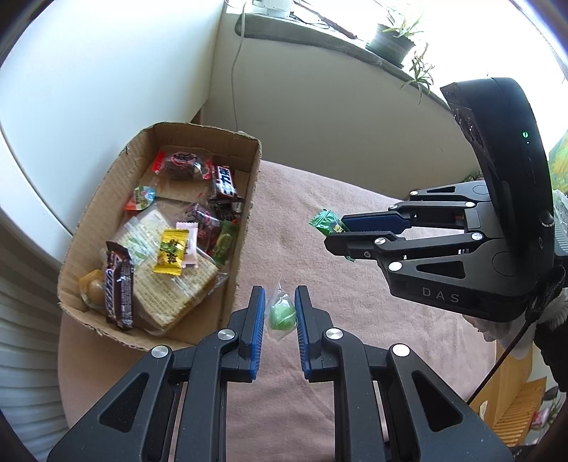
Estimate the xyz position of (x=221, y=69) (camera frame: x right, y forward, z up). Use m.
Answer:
(-0.172, 0.486, 0.498)

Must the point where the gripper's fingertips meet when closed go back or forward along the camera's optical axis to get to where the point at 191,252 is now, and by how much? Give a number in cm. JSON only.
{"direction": "forward", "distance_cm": 6.0}

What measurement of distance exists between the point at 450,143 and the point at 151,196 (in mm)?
946

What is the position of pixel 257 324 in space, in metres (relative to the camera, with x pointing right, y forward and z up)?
(-0.009, 0.088, -0.037)

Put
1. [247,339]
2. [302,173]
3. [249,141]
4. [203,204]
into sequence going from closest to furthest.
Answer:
1. [247,339]
2. [203,204]
3. [249,141]
4. [302,173]

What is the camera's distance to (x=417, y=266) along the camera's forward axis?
0.317 feet

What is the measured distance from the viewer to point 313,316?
0.092 meters

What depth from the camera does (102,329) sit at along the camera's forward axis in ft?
0.403

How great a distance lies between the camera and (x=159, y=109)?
32.4 centimetres

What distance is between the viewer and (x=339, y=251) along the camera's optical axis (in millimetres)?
158

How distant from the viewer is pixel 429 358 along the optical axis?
0.801ft

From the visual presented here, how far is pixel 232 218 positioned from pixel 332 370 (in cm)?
20.5

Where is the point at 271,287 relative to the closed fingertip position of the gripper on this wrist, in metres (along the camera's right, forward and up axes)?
(-0.009, 0.114, -0.021)

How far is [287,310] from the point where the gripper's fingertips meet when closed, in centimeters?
1.7

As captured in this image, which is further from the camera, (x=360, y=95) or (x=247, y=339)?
(x=360, y=95)

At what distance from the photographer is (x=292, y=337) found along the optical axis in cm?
22.3

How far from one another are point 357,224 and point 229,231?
0.430 feet

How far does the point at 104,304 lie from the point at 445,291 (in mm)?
275

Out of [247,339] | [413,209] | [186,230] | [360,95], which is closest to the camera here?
[247,339]

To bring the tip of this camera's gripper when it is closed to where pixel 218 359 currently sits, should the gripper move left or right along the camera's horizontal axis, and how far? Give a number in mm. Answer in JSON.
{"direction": "left", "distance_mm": 21}

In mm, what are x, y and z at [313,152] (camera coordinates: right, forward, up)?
(123, 738, 308)

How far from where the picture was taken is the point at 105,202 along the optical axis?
18.7cm

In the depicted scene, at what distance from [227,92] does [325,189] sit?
487 millimetres

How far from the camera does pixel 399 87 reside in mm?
472

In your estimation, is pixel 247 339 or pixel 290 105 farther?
pixel 290 105

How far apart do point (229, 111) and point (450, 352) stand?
847mm
